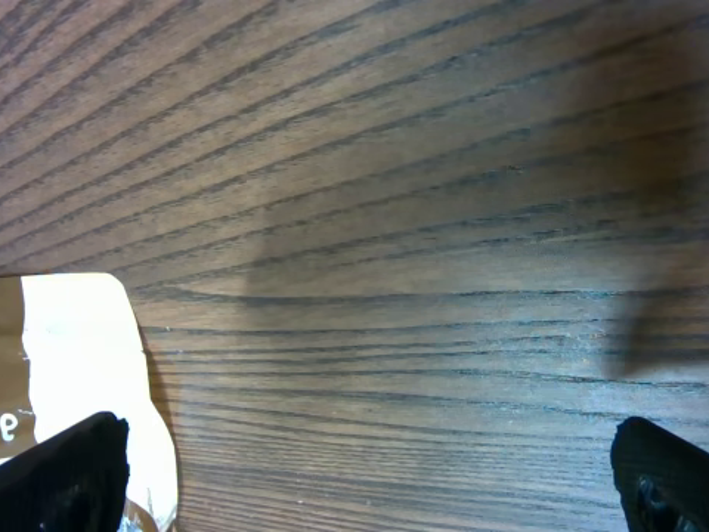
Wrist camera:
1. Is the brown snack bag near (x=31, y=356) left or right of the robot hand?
Looks like left.
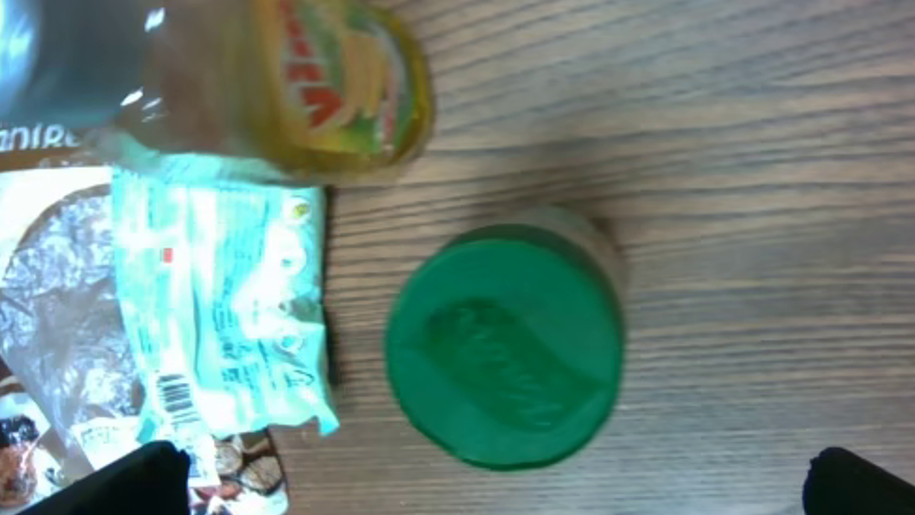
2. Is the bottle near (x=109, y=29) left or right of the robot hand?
Looks like left.
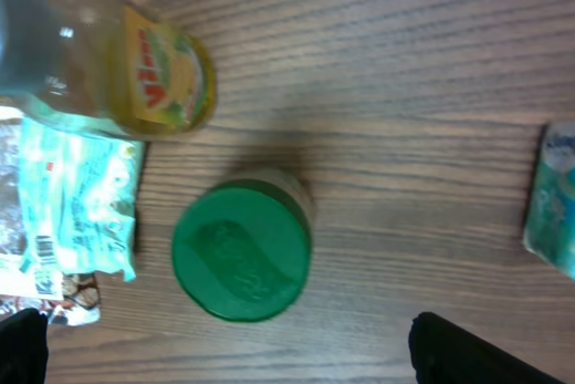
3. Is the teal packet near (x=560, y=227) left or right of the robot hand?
Looks like right.
